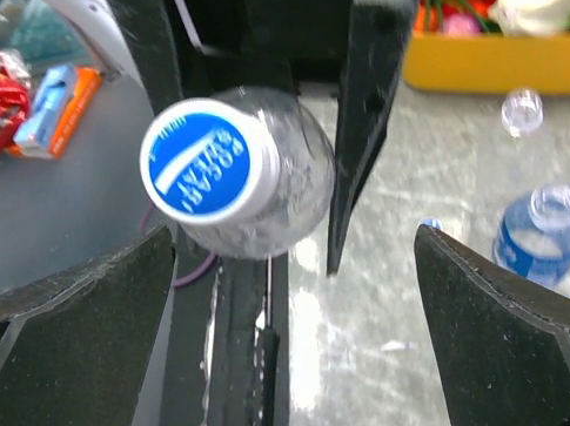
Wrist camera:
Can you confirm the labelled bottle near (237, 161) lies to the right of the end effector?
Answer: no
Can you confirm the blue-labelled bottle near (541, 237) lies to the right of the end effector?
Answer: yes
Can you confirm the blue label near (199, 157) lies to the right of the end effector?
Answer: no
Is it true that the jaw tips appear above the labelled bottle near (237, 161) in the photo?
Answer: no
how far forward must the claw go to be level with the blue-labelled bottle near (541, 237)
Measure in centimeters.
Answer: about 10.8 centimeters
